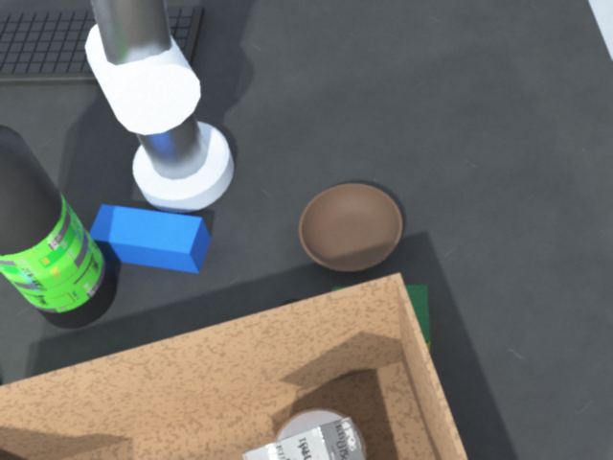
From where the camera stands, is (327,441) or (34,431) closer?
(327,441)

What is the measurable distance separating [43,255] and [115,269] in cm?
15.2

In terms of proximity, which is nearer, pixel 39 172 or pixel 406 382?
pixel 39 172

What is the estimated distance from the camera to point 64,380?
0.642 metres

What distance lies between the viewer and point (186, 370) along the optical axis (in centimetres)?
68.0

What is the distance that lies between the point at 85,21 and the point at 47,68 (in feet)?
0.296

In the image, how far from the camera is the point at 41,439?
72.3 cm

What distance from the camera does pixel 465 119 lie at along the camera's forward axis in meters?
0.930

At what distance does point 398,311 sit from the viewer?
2.238ft

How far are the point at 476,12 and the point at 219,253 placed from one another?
45.6cm

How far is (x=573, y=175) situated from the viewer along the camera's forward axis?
869 mm

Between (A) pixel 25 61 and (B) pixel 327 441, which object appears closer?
(B) pixel 327 441

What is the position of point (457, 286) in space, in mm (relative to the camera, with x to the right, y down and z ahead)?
(154, 57, 817)

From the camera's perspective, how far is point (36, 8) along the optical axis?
3.726 feet

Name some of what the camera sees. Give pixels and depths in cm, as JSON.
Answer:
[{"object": "bowl", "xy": [351, 227], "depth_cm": 86.7}, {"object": "block", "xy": [150, 238], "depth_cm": 84.7}]

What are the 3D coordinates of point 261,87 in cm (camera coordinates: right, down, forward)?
(-5.7, -17.8, 99.8)

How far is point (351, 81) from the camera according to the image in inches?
38.73

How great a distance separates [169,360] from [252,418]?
146 mm
